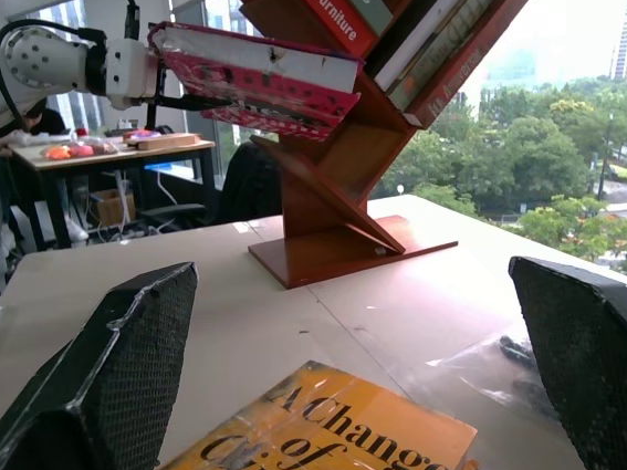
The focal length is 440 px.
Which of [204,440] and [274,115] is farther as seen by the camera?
[274,115]

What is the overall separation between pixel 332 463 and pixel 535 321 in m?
0.238

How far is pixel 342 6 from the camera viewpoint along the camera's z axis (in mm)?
472

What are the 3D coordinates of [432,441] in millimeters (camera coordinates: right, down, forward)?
(83, 143, 302)

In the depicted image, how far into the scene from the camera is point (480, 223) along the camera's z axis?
0.785m

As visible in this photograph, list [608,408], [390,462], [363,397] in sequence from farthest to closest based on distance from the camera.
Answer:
[363,397] → [390,462] → [608,408]

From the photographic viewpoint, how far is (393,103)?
0.544 m

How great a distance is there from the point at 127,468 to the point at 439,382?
0.365 meters

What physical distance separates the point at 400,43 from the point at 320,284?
0.320 meters

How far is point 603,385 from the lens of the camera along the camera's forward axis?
0.070 meters

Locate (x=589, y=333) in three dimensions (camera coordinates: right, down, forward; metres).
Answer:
(0.047, 0.017, 0.074)

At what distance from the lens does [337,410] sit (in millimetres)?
333

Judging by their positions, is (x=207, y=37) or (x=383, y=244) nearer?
(x=207, y=37)

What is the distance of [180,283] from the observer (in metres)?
0.092

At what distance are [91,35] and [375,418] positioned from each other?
1.381 feet

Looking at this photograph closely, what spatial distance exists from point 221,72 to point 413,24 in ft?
0.943

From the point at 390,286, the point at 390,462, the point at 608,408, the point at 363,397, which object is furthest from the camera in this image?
the point at 390,286

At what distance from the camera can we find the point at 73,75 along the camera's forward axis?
396 mm

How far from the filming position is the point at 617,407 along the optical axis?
0.220 ft

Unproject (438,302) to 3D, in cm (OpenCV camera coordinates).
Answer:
(15.1, 8.1, 52.7)

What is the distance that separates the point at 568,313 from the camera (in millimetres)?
79

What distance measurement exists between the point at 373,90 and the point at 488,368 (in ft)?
1.118

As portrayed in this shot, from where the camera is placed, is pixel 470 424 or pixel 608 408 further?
pixel 470 424
